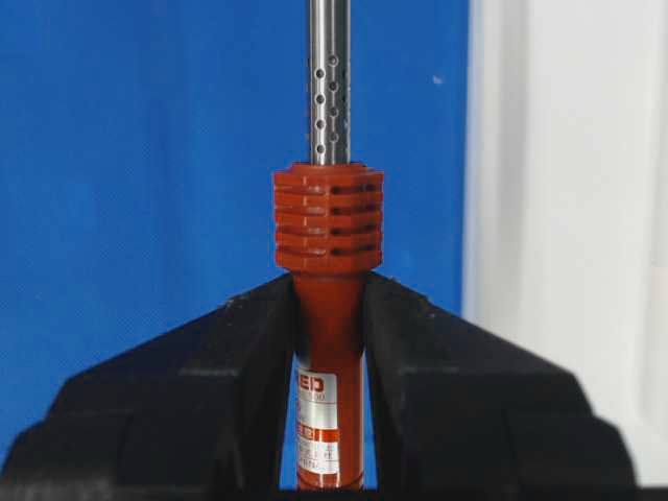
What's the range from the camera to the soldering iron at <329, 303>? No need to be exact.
0.15 m
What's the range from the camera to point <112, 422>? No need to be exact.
0.07 m
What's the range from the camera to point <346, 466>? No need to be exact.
0.16 m
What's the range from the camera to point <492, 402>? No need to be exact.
0.08 m
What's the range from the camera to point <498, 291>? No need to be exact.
0.30 m
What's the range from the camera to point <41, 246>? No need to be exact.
0.27 m
